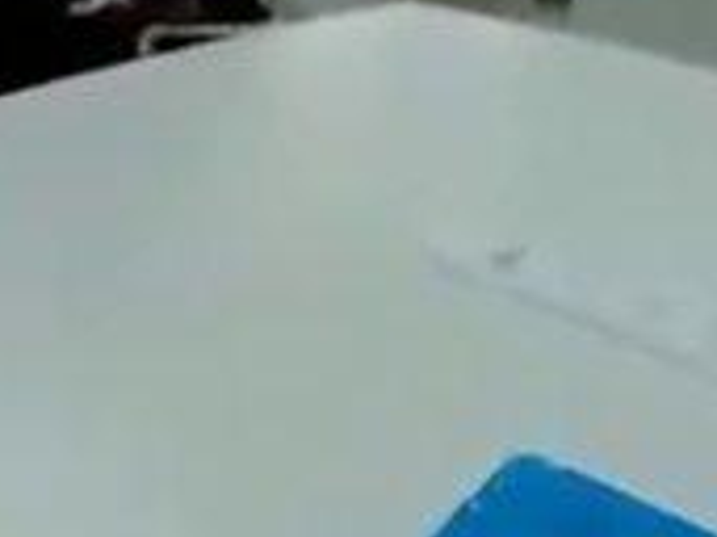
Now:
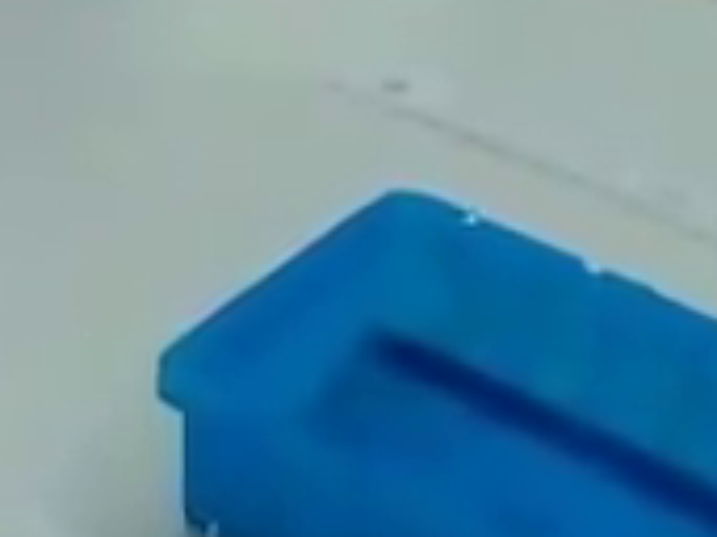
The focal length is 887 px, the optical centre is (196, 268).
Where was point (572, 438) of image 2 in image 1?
out of view
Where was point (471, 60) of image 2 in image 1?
[579, 211]
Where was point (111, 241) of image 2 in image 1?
[196, 479]
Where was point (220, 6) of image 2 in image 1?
[310, 156]
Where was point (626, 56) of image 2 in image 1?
out of view
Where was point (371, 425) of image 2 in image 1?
out of view
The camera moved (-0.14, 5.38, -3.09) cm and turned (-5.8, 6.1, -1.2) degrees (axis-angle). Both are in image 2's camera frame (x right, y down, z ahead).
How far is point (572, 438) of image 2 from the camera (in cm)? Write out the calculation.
Match in image 1: out of view, so can't triangulate
Depth ≈ 25.1 cm
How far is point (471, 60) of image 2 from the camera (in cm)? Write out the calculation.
Match in image 1: (579, 211)
Lens distortion: too large to triangulate
Depth ≈ 54.6 cm
